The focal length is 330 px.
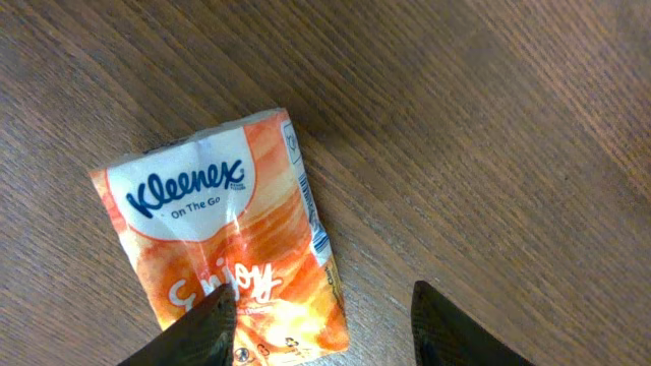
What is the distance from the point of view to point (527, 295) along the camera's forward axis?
136 mm

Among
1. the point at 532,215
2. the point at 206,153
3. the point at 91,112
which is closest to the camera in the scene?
the point at 206,153

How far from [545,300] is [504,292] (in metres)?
0.020

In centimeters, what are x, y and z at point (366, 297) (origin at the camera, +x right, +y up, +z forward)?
(1.6, -4.4, 12.8)

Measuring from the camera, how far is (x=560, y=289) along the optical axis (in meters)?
0.138

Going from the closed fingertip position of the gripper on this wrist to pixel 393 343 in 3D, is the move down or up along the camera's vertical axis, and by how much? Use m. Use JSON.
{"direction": "down", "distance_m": 0.030}

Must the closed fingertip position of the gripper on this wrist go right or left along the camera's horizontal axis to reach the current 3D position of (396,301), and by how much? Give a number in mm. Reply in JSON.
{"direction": "right", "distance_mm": 29}

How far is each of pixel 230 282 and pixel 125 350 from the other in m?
0.062

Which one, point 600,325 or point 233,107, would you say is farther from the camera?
point 600,325

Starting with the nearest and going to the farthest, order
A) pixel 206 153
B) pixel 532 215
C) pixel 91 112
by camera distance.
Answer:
1. pixel 206 153
2. pixel 91 112
3. pixel 532 215

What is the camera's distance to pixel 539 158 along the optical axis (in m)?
0.129

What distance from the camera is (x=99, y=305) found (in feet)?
0.383

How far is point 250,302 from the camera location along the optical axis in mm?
97

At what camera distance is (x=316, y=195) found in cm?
12.0

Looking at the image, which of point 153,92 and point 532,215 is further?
point 532,215

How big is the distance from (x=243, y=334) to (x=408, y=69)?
0.104 m

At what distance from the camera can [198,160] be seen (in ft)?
0.281

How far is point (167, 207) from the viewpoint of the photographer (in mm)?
86

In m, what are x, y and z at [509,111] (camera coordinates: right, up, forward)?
(0.070, 0.028, 0.125)

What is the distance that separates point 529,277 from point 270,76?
13.0 cm

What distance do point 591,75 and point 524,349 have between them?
11.5 cm

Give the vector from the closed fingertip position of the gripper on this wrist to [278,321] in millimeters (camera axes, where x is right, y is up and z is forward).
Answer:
(-14, -8, 5)

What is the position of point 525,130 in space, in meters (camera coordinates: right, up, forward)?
(0.077, 0.021, 0.127)

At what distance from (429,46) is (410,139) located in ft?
0.112

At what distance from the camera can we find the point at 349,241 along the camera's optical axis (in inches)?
4.89

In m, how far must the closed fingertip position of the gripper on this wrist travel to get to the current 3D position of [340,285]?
0.029
